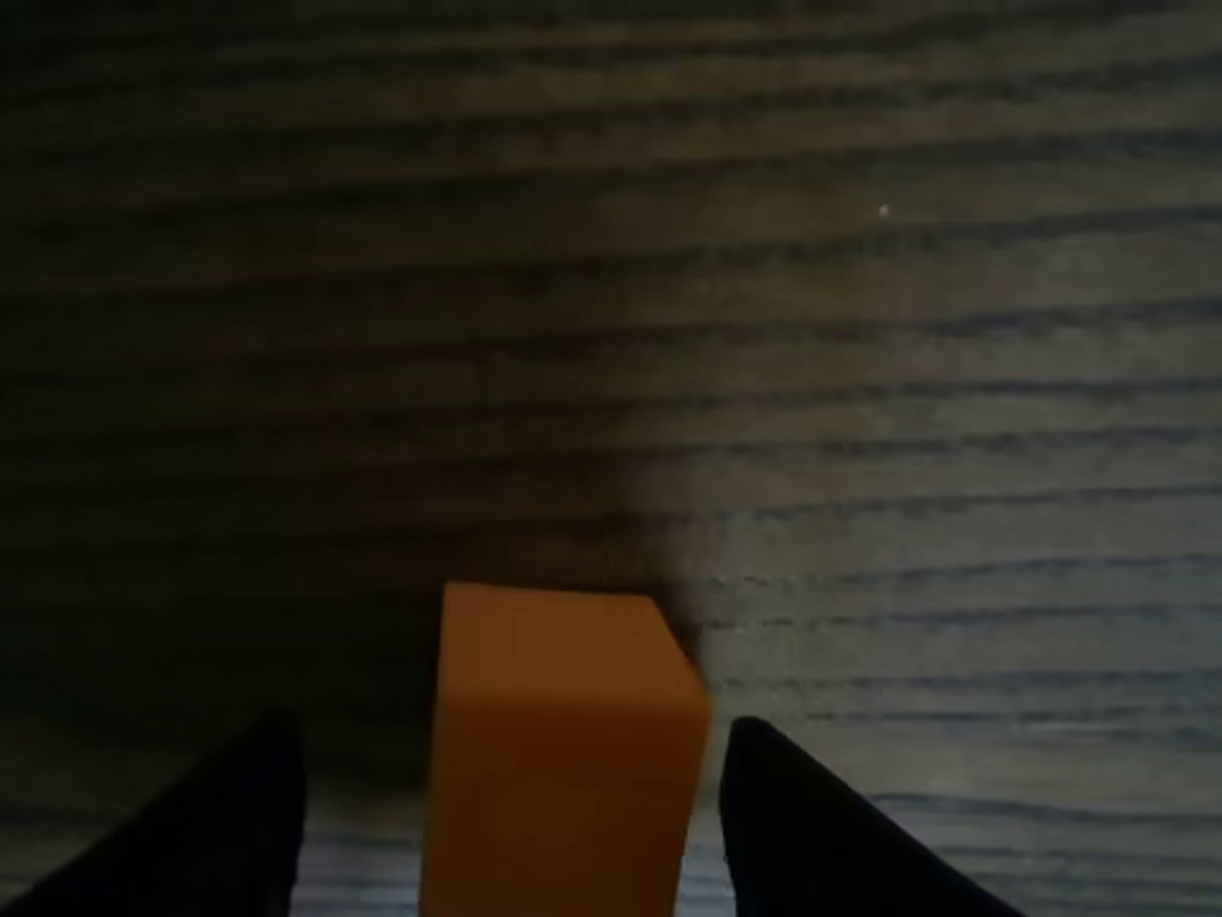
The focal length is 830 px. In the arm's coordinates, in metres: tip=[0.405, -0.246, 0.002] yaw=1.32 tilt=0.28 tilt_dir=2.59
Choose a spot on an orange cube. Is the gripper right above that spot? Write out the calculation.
Orange cube: pixel (561, 767)
Going straight down, the gripper lands at: (508, 764)
Error right in the image ≈ 0.005 m
Error up in the image ≈ 0.010 m
Image right, in the arm's axes = (cos(yaw), sin(yaw)) = (cos(1.32), sin(1.32)) = (0.248, 0.969)
Image up, in the arm's axes = (-sin(yaw), cos(yaw)) = (-0.969, 0.248)
Move = error right * image right + error up * image up = 0.005 * (0.248, 0.969) + 0.010 * (-0.969, 0.248) = (-0.008, 0.007) m
New position = tip + move = (0.405, -0.246) + (-0.008, 0.007) = (0.397, -0.239) m
Length of the move = sqrt((-0.008)^2 + 0.007^2) = 0.011 m
Lined up (within 0.02 m)? 0.011 < 0.02, so yes
